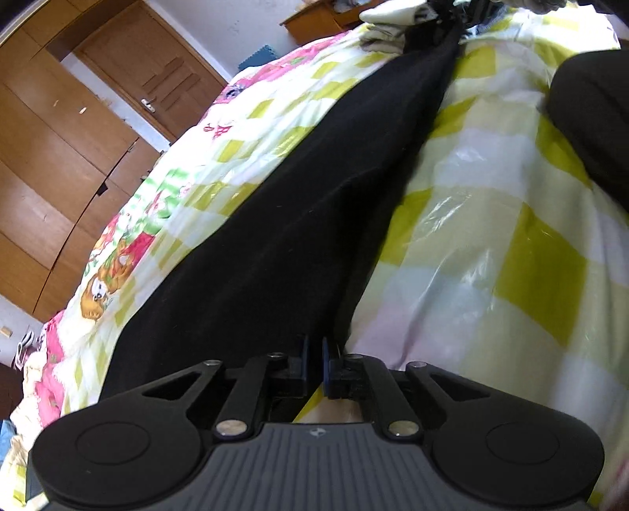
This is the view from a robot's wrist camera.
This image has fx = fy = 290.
whether the point at (429, 217) is farther from the viewer than the point at (90, 352) -> Nope
depth of the point at (84, 343)
Reply in plain English. -> The range from the camera to the point at (84, 343) is 48.3 cm.
Any idea how far the point at (429, 217) is from the point at (356, 327)? Reply in plain English. -> From the point at (429, 217) to the point at (356, 327) it is 7.1 cm.
Which is the far one, the point at (462, 368) or the point at (176, 94)? Reply in plain English. -> Comparing how far the point at (462, 368) and the point at (176, 94) are from the camera, the farther is the point at (176, 94).
depth of the point at (492, 378)
Reply in plain English. -> Relative to the camera, the point at (492, 378) sits at a depth of 9.3 cm.
Can you tell how far the point at (356, 327) is from the camera? Reply in plain English. -> Seen from the camera, the point at (356, 327) lies at a depth of 14.6 cm.
how far the point at (462, 368) from the point at (492, 378)
Reply in plain English. -> The distance separating the point at (462, 368) and the point at (492, 378) is roughly 1.4 cm.
